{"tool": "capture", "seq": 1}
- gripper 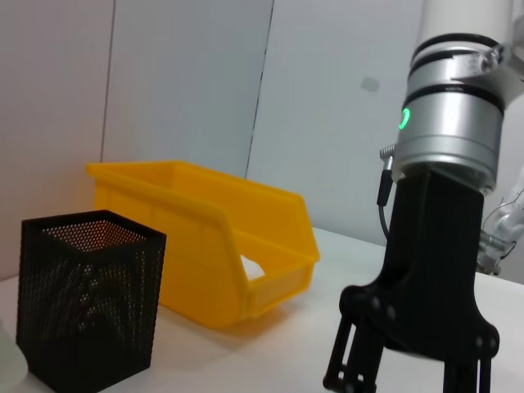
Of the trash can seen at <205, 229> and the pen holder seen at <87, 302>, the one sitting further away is the trash can.
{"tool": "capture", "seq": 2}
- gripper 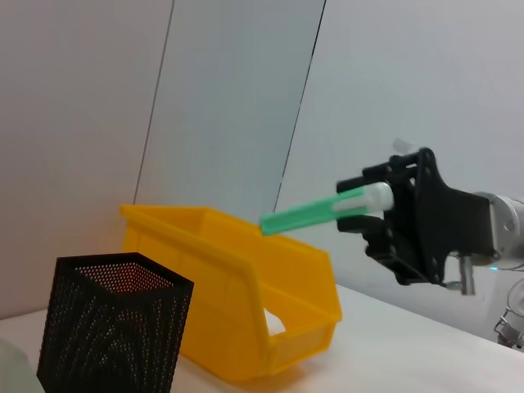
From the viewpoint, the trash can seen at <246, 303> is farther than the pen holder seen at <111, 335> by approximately 11.3 cm.
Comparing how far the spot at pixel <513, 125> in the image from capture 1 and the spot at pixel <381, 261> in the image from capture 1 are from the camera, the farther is the spot at pixel <513, 125> in the image from capture 1.
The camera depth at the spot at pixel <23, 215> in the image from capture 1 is 50.7 cm.
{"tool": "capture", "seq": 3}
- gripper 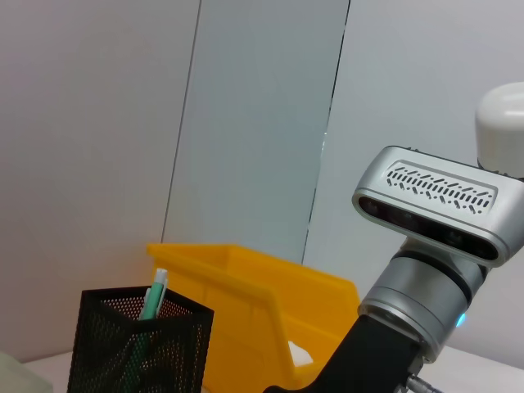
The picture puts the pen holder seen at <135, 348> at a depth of 33.3 cm.
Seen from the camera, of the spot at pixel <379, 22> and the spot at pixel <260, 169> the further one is the spot at pixel <379, 22>.
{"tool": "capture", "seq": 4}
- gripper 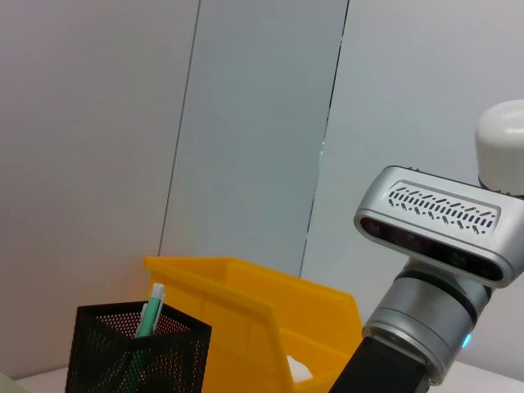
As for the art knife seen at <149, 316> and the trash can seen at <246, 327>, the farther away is the trash can.
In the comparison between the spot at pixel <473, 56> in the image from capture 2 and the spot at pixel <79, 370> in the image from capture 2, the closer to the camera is the spot at pixel <79, 370> in the image from capture 2.
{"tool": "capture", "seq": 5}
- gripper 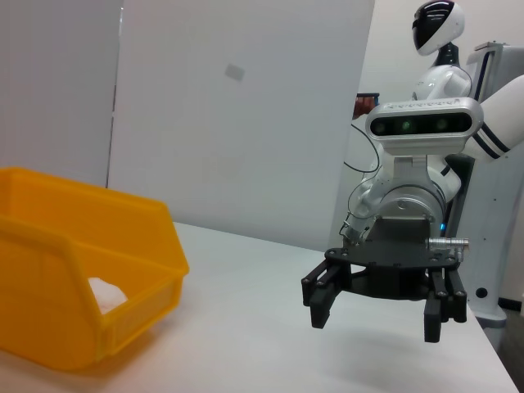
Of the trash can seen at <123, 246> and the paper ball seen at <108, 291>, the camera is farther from the trash can.
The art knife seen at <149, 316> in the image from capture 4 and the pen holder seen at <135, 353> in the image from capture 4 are 6.7 cm apart.
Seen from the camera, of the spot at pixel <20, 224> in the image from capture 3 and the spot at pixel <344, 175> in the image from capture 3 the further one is the spot at pixel <344, 175> in the image from capture 3.
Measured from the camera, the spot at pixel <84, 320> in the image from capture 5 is 37.2 cm away.
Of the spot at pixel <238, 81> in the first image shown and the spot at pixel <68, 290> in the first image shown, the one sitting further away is the spot at pixel <238, 81> in the first image shown.
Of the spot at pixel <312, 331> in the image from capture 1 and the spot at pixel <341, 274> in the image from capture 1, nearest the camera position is the spot at pixel <312, 331> in the image from capture 1.
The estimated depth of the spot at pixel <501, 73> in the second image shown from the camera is 80.9 cm.
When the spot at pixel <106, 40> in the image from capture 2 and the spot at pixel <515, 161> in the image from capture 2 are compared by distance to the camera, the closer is the spot at pixel <106, 40> in the image from capture 2.
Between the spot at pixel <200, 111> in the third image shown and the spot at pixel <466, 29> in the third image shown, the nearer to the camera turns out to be the spot at pixel <200, 111> in the third image shown.
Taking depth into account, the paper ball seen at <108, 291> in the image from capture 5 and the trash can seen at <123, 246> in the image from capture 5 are 7.5 cm apart.
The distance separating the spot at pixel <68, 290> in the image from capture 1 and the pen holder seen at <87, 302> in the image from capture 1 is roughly 1.5 cm.
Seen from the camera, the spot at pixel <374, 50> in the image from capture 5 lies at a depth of 245.5 cm.
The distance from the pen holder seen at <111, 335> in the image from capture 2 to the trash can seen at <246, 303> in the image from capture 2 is 14.2 cm.
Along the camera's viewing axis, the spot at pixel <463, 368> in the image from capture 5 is 51.3 cm out.
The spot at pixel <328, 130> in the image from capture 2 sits 92.4 cm from the camera.
